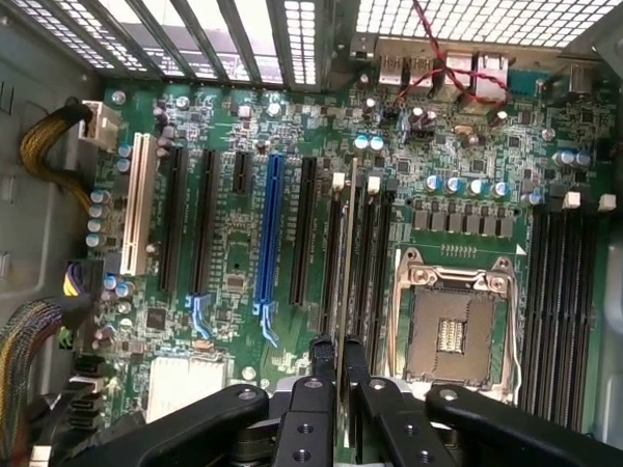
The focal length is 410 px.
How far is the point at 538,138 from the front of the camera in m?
0.255

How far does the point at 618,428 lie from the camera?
232 mm

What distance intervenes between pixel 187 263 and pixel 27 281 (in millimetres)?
85

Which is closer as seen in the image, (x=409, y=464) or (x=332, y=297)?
(x=409, y=464)

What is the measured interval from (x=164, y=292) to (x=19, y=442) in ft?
0.321

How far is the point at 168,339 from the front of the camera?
0.253 meters

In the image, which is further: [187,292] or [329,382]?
[187,292]

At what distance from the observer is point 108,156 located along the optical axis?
0.839 ft

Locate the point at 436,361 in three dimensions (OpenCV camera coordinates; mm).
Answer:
(76, 78, 248)

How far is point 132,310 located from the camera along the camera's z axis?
0.254 meters

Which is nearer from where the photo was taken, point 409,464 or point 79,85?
point 409,464

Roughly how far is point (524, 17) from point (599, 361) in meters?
0.202

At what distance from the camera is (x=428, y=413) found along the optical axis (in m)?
0.101

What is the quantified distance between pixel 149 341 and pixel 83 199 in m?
0.097

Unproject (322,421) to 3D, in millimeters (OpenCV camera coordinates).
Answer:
(2, 42, 90)

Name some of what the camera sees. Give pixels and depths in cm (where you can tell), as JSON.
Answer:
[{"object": "ram", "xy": [345, 279]}, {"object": "metal-framed socket", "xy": [455, 320], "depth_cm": 24.9}]

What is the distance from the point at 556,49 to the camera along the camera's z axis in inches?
8.66

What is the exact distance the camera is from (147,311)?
0.830ft
